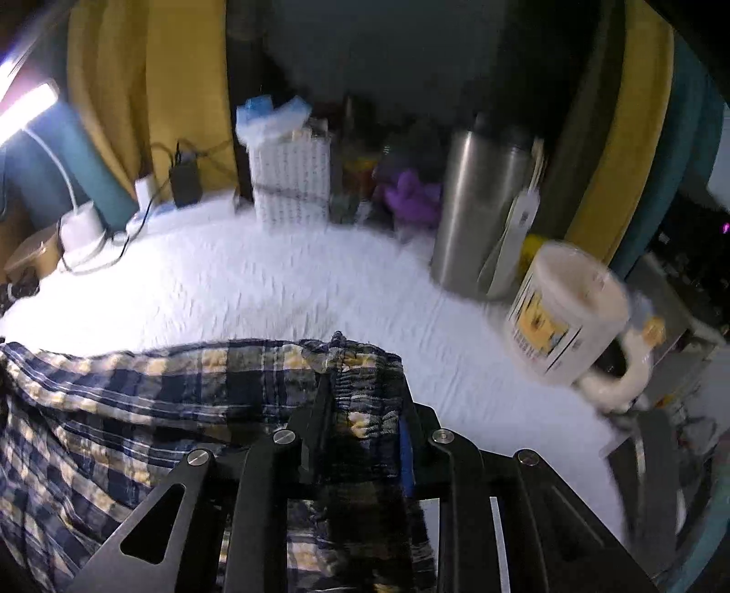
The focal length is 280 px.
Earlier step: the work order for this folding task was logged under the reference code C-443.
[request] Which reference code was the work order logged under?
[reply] Reference code C-443.
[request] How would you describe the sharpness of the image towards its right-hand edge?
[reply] Noticeably blurred.
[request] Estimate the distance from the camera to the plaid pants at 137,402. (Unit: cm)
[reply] 11.0 centimeters.
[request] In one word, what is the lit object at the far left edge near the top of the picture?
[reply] Lamp
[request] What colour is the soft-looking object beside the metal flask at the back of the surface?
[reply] The object is purple.
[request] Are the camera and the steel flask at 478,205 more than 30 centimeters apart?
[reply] No.
